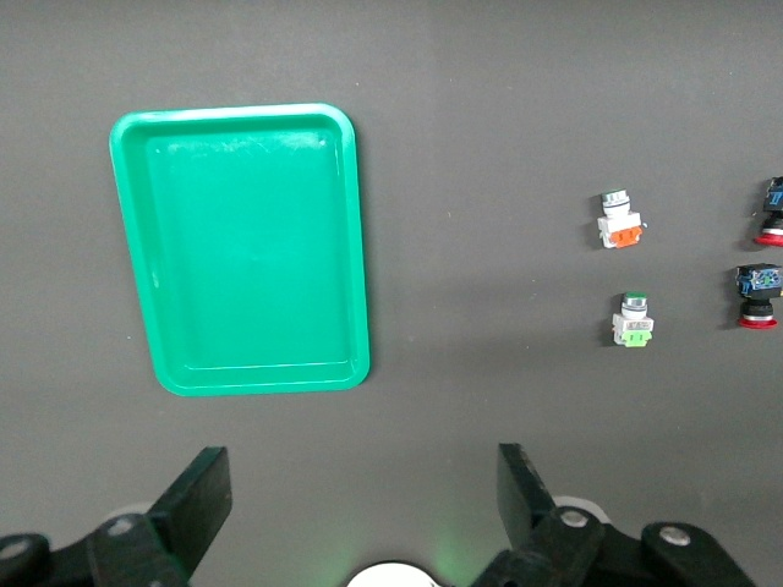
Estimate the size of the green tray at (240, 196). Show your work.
Real size ≈ 33.2 cm
Edges: (230, 107), (249, 393)
Apparent size = sqrt((249 - 230)^2 + (393 - 107)^2) = 287 px
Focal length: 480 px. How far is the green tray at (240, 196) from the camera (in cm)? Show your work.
Depth = focal length * real size / apparent size = 480 * 33.2 / 287 = 55.5 cm
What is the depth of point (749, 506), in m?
0.672
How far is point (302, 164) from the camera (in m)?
0.537
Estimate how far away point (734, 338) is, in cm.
60.2
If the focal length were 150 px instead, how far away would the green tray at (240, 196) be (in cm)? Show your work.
Depth = focal length * real size / apparent size = 150 * 33.2 / 287 = 17.4 cm
